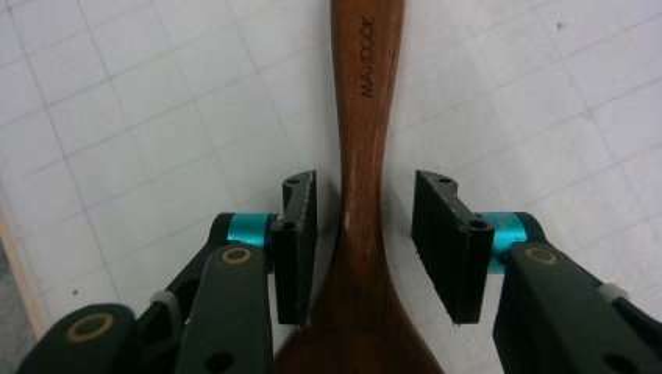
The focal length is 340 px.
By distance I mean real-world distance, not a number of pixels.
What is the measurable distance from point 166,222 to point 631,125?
6.17 inches

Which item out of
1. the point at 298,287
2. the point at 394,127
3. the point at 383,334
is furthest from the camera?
the point at 394,127

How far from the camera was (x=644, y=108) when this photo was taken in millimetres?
111

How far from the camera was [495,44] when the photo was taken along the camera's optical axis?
0.114 metres

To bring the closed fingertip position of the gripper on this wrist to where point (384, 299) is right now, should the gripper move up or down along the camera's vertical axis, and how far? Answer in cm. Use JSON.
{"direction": "down", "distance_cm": 2.4}

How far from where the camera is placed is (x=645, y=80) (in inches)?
4.40

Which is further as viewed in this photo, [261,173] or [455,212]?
[261,173]

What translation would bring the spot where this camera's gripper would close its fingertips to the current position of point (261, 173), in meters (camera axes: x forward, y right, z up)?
(0.000, -0.032, 0.011)

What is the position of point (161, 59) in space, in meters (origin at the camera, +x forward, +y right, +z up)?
(0.117, -0.059, 0.044)

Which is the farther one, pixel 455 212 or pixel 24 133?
pixel 24 133

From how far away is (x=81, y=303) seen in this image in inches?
4.38

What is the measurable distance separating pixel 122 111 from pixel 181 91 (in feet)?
0.071

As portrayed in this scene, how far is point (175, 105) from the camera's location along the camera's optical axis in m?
0.116

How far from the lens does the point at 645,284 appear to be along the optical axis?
0.106 metres

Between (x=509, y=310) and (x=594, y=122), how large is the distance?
0.273ft

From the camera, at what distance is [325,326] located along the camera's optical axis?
9.2 centimetres

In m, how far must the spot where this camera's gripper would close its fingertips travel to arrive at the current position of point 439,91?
0.047

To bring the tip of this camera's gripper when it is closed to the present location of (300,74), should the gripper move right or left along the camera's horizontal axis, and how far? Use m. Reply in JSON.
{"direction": "left", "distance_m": 0.019}

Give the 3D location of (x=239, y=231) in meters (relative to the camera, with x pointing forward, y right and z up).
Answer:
(0.077, -0.021, -0.010)

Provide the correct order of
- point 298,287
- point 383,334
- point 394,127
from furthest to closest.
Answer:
1. point 394,127
2. point 383,334
3. point 298,287

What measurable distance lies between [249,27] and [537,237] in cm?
10.8

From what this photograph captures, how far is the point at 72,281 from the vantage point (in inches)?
4.41

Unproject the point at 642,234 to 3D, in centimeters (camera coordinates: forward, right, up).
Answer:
(10.8, 9.9, -1.5)

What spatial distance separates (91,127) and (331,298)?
3.95 inches

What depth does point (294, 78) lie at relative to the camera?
0.115 meters

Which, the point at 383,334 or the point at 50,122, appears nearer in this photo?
the point at 383,334

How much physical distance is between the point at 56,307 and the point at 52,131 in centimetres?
6.0
